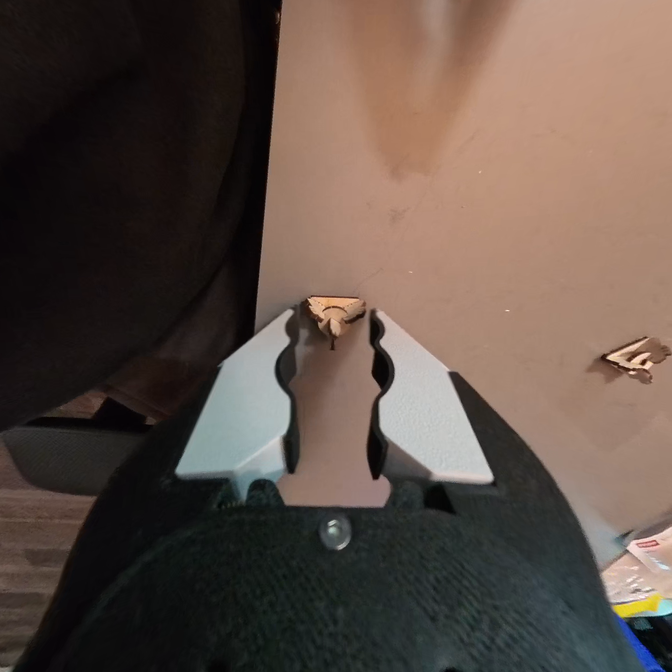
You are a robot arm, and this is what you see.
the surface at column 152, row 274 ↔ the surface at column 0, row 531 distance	2144 millimetres.
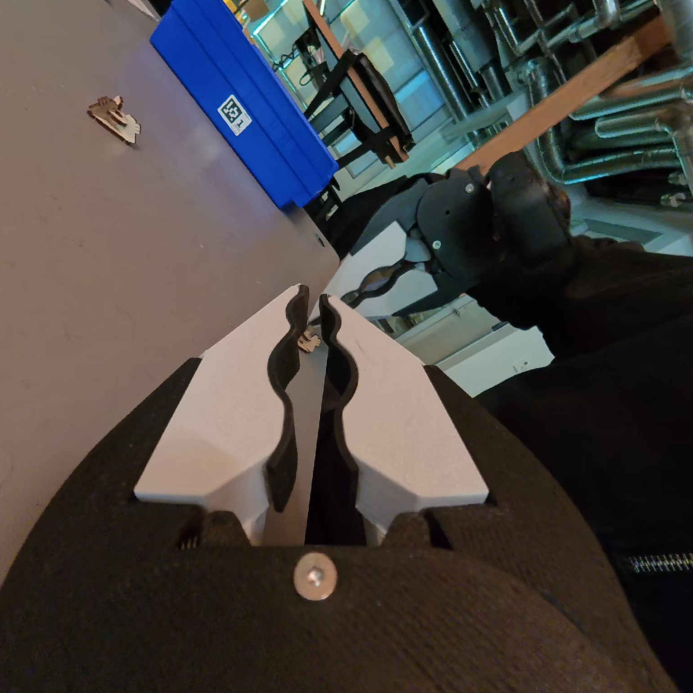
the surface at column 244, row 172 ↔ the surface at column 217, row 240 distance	245 millimetres.
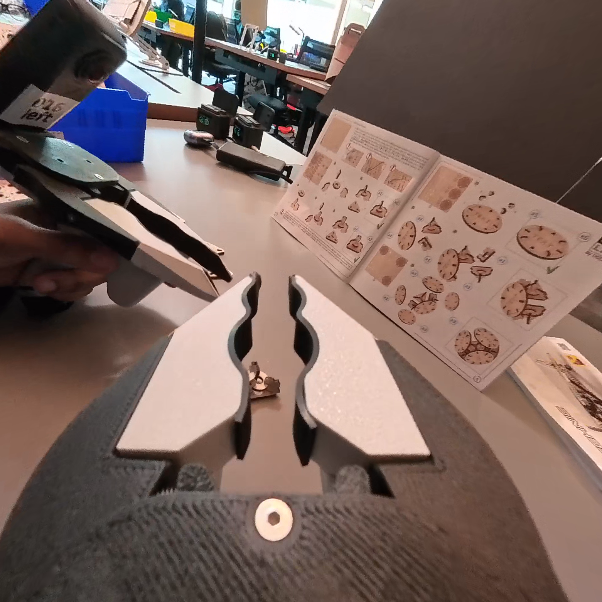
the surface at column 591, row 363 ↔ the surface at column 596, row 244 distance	215 millimetres.
